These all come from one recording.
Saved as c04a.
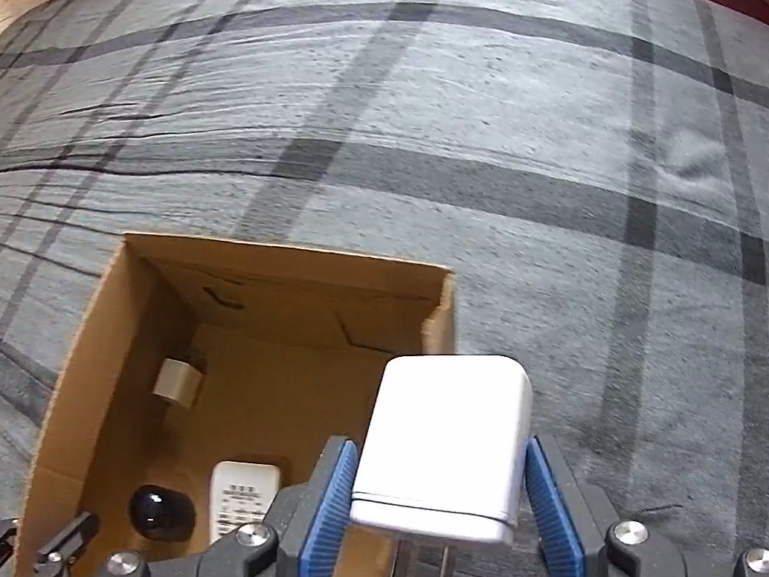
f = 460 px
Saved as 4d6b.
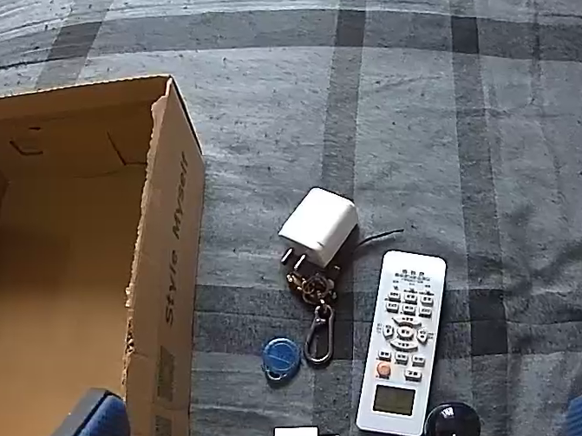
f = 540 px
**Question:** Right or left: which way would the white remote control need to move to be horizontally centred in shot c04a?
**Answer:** Right

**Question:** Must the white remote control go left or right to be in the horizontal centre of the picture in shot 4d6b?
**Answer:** Left

